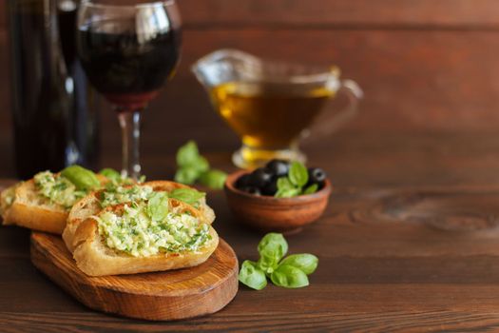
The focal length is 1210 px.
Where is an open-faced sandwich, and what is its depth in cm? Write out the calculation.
Location: (141, 228)
Edges: (63, 236), (213, 219)
Size in pixels = √((213 − 63)² + (236 − 219)²) = 151 px
True size ≈ 10.8 cm
Depth = focal length × true size ÷ size in pixels = 1210 × 10.8 ÷ 151 = 86.5 cm
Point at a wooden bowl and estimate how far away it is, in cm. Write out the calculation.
Location: (275, 207)
Edges: (228, 204), (323, 211)
Size in pixels = √((323 − 228)² + (211 − 204)²) = 95 px
True size ≈ 7.7 cm
Depth = focal length × true size ÷ size in pixels = 1210 × 7.7 ÷ 95 = 98.1 cm
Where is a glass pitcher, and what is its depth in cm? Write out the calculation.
Location: (272, 103)
Edges: (196, 76), (350, 118)
Size in pixels = √((350 − 196)² + (118 − 76)²) = 160 px
True size ≈ 15.8 cm
Depth = focal length × true size ÷ size in pixels = 1210 × 15.8 ÷ 160 = 119.5 cm
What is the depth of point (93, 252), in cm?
84.3
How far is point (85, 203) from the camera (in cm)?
91.1
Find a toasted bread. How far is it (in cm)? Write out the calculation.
Location: (123, 261)
Edges: (66, 242), (214, 249)
Size in pixels = √((214 − 66)² + (249 − 242)²) = 148 px
True size ≈ 10.4 cm
Depth = focal length × true size ÷ size in pixels = 1210 × 10.4 ÷ 148 = 85.0 cm
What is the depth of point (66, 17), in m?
1.085
